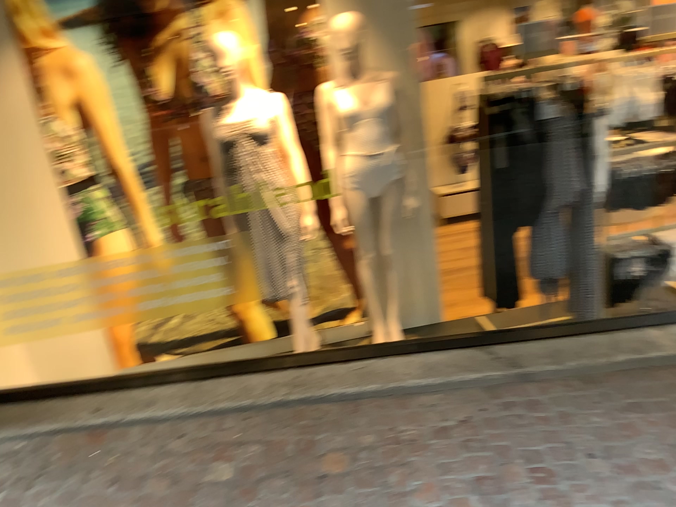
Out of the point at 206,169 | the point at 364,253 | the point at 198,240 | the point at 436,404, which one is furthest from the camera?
the point at 364,253

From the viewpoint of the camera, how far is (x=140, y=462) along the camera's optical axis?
2.13 metres

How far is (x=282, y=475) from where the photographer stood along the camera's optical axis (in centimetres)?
202

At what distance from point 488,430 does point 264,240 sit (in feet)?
4.71

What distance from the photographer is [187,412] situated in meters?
2.39

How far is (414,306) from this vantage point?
4.45 metres

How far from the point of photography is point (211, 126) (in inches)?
106

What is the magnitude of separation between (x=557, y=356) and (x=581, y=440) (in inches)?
20.7

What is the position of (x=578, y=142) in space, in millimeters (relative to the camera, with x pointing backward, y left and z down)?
(-2785, -1225, -553)

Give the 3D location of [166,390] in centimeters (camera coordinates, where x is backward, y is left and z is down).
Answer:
(-247, 73, 61)

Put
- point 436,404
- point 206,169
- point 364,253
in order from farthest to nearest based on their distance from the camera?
point 364,253 > point 206,169 > point 436,404

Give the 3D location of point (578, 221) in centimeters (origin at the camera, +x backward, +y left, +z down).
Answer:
(-300, -132, -17)

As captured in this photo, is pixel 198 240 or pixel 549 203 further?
pixel 549 203

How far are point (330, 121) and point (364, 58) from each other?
47 centimetres

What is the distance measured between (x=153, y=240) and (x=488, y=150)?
5.42ft

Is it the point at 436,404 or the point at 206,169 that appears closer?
the point at 436,404

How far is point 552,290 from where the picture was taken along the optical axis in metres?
3.19

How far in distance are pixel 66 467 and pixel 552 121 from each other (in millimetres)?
2574

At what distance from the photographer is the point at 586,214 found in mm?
2975

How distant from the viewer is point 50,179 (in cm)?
294

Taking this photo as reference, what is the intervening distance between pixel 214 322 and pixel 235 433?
3.51 feet

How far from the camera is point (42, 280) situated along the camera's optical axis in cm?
248
